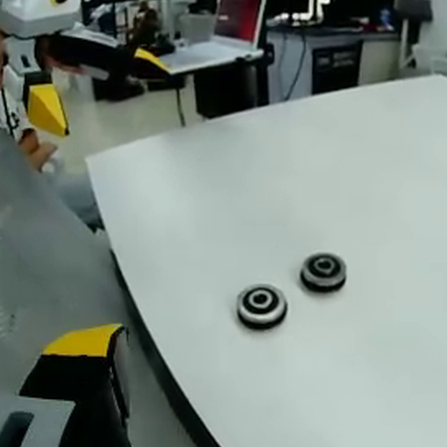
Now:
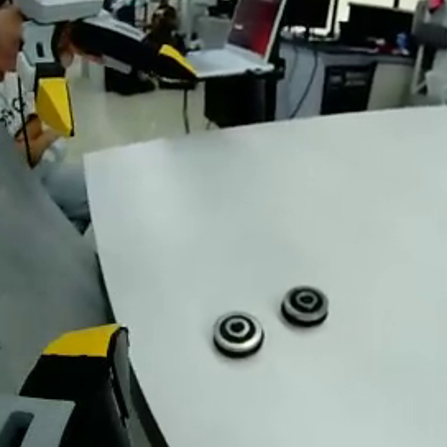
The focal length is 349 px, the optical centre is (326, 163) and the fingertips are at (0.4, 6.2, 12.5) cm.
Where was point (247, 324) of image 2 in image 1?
[269, 295]
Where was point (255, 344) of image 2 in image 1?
[279, 314]
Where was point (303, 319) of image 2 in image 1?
[322, 285]
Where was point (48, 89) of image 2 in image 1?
[39, 94]
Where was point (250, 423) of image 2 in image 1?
[282, 392]
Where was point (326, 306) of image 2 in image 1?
[343, 270]
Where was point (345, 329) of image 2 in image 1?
[363, 292]
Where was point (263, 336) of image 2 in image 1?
[286, 305]
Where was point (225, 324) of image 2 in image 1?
[248, 297]
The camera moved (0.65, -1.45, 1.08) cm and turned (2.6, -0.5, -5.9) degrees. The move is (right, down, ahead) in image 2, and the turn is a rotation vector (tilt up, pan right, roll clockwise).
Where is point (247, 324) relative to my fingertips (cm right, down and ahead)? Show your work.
Same point in image 1: (269, 295)
Lens distortion: too large to triangulate
Estimated depth ≈ 26.6 cm
Right of the camera ≈ -6.6 cm
Down from the camera ≈ 13.5 cm
From the fingertips = (right, down, depth) - fingertips = (-6.6, 13.5, 26.6) - (0.4, 6.2, 12.5) = (-7.0, 7.3, 14.1) cm
If I closed now, would that point be between the fingertips? no
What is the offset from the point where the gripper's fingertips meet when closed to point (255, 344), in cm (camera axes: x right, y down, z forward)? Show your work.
Same point in image 1: (279, 314)
Lens distortion: too large to triangulate
Estimated depth ≈ 25.4 cm
Right of the camera ≈ -5.8 cm
Down from the camera ≈ 14.8 cm
From the fingertips = (right, down, depth) - fingertips = (-5.8, 14.8, 25.4) - (0.4, 6.2, 12.5) = (-6.2, 8.6, 12.9) cm
If I closed now, would that point be between the fingertips? no
